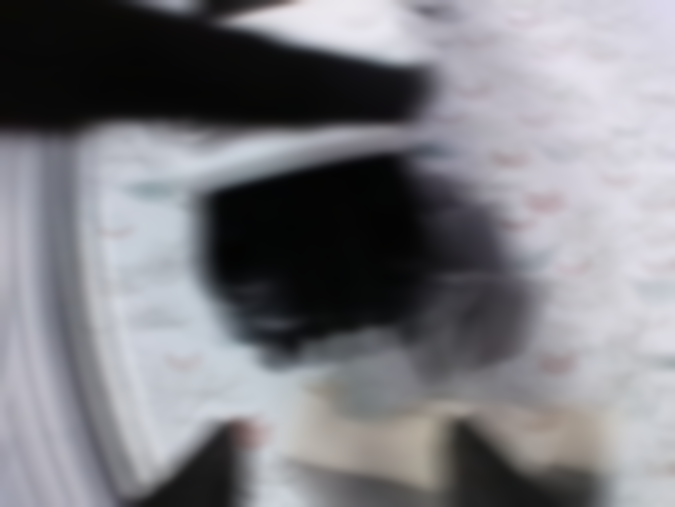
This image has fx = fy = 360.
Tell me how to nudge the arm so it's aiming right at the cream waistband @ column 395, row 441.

2.6 centimeters to the right, 6.2 centimeters down

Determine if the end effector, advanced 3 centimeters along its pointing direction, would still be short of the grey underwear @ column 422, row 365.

Yes

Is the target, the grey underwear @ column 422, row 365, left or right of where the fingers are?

Right

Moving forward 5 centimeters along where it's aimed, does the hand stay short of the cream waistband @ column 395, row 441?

No

